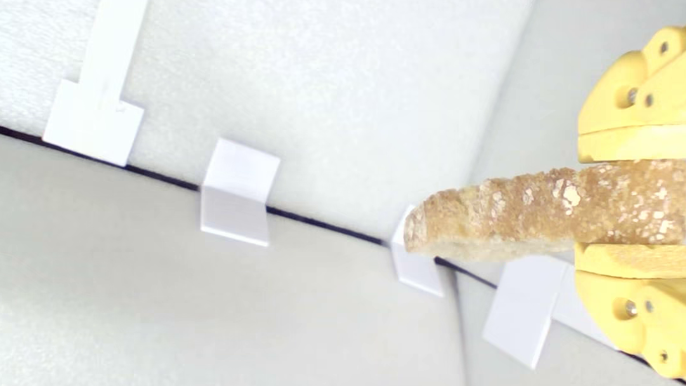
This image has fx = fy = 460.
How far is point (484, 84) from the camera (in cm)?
63.1
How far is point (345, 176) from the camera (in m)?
0.572
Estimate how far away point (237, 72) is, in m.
0.495
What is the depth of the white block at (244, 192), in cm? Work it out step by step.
True size ≈ 7.1 cm
Endpoints: (204, 182), (267, 198)
Size in pixels = √((267 − 204)² + (198 − 182)²) = 65 px
Depth = focal length × true size / size in pixels = 460 × 7.1 / 65 = 50.2 cm
